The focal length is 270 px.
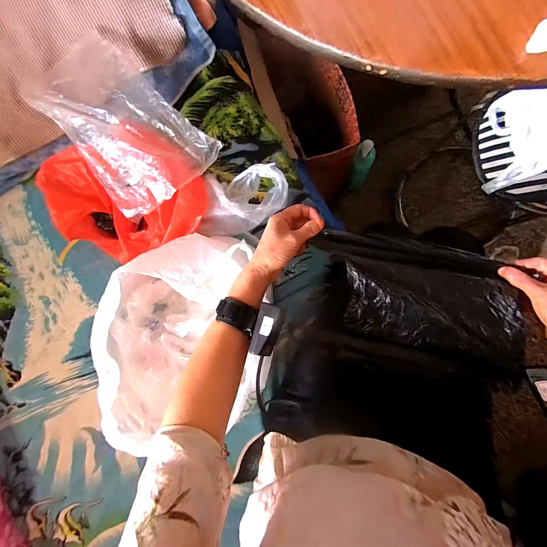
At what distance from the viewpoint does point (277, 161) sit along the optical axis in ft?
1.884

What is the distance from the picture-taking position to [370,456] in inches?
13.47

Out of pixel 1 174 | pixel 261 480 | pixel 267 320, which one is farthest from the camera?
pixel 1 174

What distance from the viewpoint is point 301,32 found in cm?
27.1

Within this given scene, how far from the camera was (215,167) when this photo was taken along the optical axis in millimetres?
577

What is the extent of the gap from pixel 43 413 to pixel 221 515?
0.553m

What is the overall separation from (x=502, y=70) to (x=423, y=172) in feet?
2.683

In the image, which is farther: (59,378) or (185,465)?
(59,378)

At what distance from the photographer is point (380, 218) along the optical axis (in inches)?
41.07

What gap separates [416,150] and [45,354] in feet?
4.031

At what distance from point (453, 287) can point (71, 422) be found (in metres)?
0.811

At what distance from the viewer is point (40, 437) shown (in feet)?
1.974

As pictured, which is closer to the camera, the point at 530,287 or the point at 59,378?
the point at 530,287

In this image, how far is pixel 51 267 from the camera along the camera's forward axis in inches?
24.65

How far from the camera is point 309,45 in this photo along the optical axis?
0.274 meters

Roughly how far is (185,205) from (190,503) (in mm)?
429

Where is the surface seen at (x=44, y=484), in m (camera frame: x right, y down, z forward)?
(-0.508, 0.468, 0.601)

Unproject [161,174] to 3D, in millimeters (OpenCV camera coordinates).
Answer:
(-187, -165, 453)

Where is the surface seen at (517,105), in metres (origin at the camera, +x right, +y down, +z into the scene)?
(0.425, -0.293, 0.472)

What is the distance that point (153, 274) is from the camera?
38.2 centimetres

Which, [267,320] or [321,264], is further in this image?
[321,264]

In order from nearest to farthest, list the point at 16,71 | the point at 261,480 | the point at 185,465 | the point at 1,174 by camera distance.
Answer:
the point at 185,465, the point at 261,480, the point at 16,71, the point at 1,174

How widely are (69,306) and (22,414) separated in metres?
0.268
